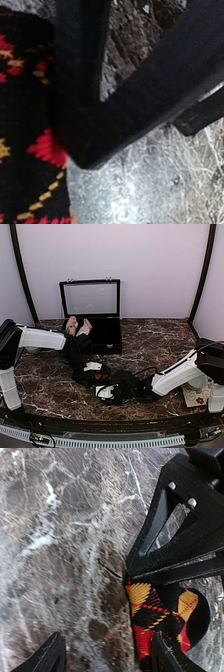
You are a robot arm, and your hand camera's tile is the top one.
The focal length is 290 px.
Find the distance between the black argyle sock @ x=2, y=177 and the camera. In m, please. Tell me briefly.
It's about 0.068 metres away.
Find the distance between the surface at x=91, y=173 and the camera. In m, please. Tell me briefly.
It's about 0.115 metres away.
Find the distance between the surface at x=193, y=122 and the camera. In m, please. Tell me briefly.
It's about 0.119 metres away.
